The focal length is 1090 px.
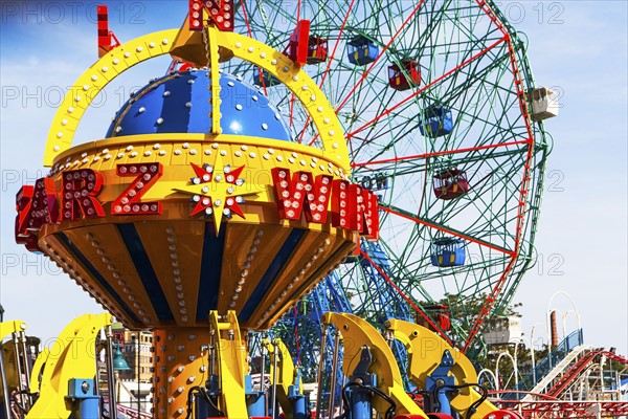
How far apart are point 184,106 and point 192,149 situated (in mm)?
1293

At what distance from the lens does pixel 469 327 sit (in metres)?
52.9

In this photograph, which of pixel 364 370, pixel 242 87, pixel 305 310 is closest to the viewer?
pixel 364 370

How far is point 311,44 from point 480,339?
17002mm

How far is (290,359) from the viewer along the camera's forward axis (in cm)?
2162

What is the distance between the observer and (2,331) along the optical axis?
51.9 feet

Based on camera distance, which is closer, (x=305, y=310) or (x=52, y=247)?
(x=52, y=247)

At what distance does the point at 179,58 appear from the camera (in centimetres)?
1906

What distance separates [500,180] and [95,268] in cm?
3526

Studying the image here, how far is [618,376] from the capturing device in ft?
159

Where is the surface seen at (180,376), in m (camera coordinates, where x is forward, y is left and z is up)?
(17.25, 2.12, -2.65)

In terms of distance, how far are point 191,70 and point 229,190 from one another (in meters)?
3.22

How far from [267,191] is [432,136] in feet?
112

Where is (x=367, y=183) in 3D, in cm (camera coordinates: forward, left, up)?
(4941, -245, 117)

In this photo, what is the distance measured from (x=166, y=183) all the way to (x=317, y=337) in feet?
139

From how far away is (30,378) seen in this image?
56.1 feet

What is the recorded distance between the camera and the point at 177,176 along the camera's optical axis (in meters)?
16.2

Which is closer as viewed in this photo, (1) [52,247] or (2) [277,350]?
(1) [52,247]

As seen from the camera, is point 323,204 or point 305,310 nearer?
point 323,204

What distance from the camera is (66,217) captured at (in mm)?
16438

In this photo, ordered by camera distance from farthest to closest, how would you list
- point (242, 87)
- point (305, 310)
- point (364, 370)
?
1. point (305, 310)
2. point (242, 87)
3. point (364, 370)

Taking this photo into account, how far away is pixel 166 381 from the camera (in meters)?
17.3

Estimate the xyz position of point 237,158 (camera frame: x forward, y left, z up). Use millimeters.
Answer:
(16484, 1167, 770)
